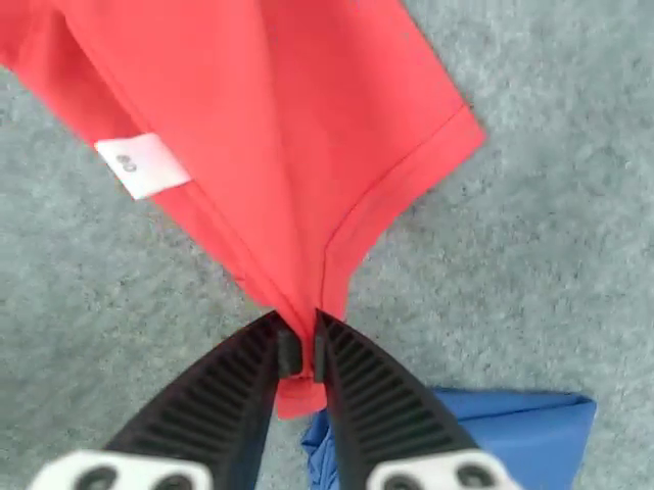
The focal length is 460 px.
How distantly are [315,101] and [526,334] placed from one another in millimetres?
181

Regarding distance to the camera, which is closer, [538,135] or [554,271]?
[538,135]

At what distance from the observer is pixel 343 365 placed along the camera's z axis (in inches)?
4.19

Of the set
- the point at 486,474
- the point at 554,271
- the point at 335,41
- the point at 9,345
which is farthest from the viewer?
the point at 554,271

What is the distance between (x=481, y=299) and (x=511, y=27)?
137 mm

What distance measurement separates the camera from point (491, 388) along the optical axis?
27.9 cm

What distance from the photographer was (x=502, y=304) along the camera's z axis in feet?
0.849

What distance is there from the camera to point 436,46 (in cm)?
20.3

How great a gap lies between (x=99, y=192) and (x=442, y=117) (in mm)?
156

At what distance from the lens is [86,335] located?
0.225 meters

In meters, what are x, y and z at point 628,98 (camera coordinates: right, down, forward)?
(0.143, -0.072, 0.226)

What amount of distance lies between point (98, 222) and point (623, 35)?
258 millimetres

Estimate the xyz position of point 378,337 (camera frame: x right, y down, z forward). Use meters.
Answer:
(0.023, 0.051, 0.255)

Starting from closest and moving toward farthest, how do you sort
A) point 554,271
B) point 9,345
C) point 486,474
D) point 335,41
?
point 486,474
point 335,41
point 9,345
point 554,271

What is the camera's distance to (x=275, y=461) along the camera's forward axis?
0.913ft

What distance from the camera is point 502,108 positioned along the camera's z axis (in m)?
0.219

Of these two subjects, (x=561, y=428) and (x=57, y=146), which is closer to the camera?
(x=57, y=146)

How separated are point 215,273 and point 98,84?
9.6 cm

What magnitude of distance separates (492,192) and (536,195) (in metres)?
0.025

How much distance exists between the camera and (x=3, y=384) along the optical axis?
0.724ft

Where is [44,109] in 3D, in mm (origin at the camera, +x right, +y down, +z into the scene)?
(-120, -56, 190)

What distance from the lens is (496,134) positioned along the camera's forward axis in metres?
0.223

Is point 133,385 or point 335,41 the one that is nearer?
point 335,41
